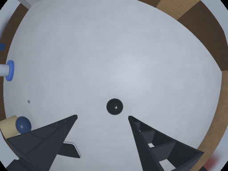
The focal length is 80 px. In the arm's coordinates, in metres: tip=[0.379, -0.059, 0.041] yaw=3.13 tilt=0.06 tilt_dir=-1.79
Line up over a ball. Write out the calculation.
Ball: at (114, 106)
Where the gripper would land: (105, 103)
Offset right in the picture ≈ 0.018 m
Offset up in the picture ≈ 0.002 m
Picture right, in the arm's axes = (cos(yaw), sin(yaw)) = (cos(3.13), sin(3.13)) = (-1.000, 0.012)
Picture up, in the arm's axes = (-sin(yaw), cos(yaw)) = (-0.012, -1.000)
Move = offset right × picture right + offset up × picture up = 0.018 × (-1.000, 0.012) + 0.002 × (-0.012, -1.000) = (-0.018, -0.002) m
Target = tip + move = (0.379, -0.059) + (-0.018, -0.002) = (0.361, -0.061) m
Distance to move = √((-0.018)² + (-0.002)²) = 0.018 m
Lined up already (within 0.02 m)? 0.018 < 0.02, so yes
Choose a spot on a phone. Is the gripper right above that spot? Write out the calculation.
Phone: at (69, 150)
Where the gripper would land: (105, 103)
Offset right in the picture ≈ -0.117 m
Offset up in the picture ≈ -0.156 m
Picture right, in the arm's axes = (cos(yaw), sin(yaw)) = (cos(3.13), sin(3.13)) = (-1.000, 0.012)
Picture up, in the arm's axes = (-sin(yaw), cos(yaw)) = (-0.012, -1.000)
Move = offset right × picture right + offset up × picture up = -0.117 × (-1.000, 0.012) + (-0.156) × (-0.012, -1.000) = (0.119, 0.155) m
Target = tip + move = (0.379, -0.059) + (0.119, 0.155) = (0.498, 0.096) m
Distance to move = √(0.119² + 0.155²) = 0.195 m
Lined up (within 0.02 m)? 0.195 ≥ 0.02, so no
